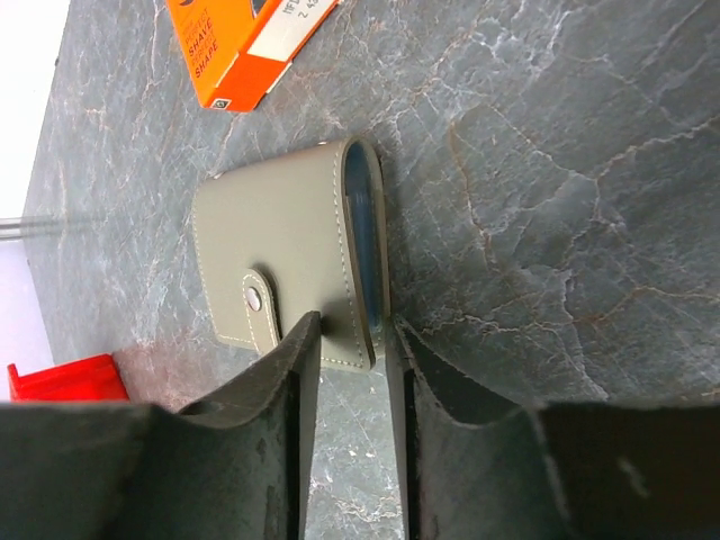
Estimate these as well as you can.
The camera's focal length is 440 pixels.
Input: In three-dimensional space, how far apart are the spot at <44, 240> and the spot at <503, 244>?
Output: Around 0.633 m, point to point.
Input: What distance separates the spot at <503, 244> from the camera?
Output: Roughly 0.122 m from the viewpoint.
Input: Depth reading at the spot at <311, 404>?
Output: 0.113 m.
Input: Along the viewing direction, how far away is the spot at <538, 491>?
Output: Approximately 0.035 m.
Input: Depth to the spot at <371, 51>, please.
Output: Maybe 0.143 m.
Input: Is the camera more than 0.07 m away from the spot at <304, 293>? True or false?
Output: true
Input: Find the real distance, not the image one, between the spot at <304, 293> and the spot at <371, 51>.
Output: Somewhere around 0.084 m.
